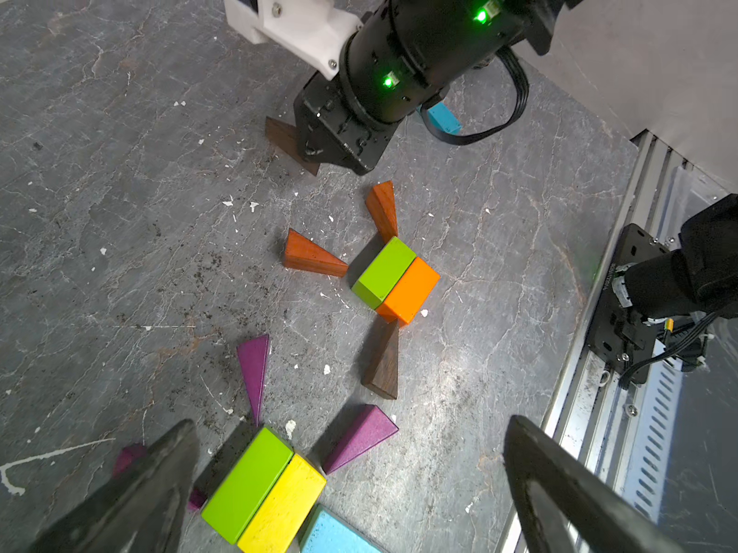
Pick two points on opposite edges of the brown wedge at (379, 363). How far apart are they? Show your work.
Real size ≈ 6.4 cm
Edges: (379, 395), (381, 325)
Size in the image = √((381 - 379)² + (395 - 325)²) = 70 px
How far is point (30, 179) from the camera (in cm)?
27.6
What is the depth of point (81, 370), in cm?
23.6
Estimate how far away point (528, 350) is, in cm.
32.6
